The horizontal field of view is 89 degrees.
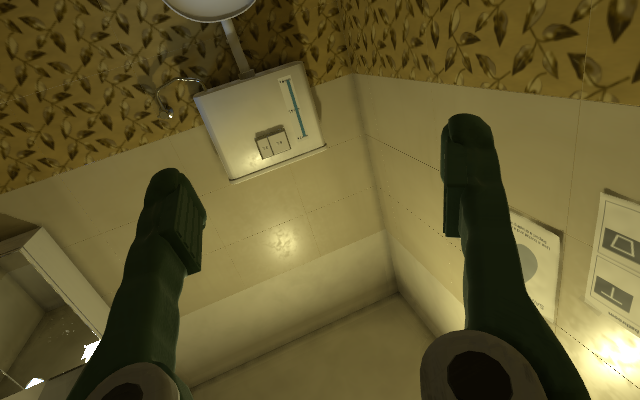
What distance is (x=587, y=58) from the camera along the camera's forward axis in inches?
19.58

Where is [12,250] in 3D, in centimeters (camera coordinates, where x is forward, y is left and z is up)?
(112.0, 106.4, -17.5)

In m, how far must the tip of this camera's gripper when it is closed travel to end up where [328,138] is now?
1.36

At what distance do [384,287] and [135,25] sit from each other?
1.73 metres

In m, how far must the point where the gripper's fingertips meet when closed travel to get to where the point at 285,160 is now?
1.19

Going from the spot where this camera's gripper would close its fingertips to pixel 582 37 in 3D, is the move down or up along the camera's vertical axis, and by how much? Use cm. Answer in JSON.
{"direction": "up", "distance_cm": 23.6}

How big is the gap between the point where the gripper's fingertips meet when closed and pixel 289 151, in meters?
1.18

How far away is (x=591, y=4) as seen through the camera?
1.528 ft

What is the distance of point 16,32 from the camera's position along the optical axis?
1018mm

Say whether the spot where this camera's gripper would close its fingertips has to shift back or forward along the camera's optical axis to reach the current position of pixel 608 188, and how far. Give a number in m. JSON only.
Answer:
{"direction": "forward", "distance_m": 0.407}

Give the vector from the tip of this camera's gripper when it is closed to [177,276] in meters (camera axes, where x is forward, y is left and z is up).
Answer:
(-0.029, 0.044, -0.037)

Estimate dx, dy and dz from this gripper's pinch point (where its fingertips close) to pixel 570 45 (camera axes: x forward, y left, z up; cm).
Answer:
(37.8, -40.0, 23.3)

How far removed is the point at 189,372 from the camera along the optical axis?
1.75 metres

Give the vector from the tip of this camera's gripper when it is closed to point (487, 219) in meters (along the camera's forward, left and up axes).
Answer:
(-0.053, -0.045, -0.017)

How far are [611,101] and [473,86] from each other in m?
0.29

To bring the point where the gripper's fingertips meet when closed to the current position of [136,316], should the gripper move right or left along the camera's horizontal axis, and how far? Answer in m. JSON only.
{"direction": "left", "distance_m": 0.043}

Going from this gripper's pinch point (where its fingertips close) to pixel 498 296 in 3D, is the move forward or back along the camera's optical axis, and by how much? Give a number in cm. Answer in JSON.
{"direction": "back", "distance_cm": 7.1}

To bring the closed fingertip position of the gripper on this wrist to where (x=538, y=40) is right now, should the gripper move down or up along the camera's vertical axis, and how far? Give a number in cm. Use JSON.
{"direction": "up", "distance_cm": 26.4}

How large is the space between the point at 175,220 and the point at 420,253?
4.681 ft

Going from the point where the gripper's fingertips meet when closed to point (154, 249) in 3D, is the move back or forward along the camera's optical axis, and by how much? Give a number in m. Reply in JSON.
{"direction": "back", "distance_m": 0.035}
